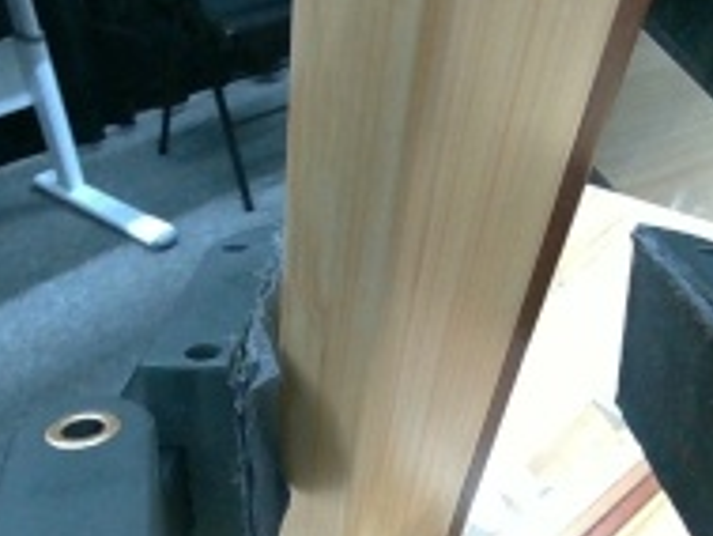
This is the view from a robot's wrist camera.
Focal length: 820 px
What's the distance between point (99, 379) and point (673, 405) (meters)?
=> 1.479 meters
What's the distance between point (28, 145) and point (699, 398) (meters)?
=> 2.330 meters
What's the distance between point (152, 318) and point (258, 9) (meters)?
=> 0.729 meters
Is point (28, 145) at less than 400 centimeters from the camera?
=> yes
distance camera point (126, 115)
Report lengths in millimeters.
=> 2349 millimeters
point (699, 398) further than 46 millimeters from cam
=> yes
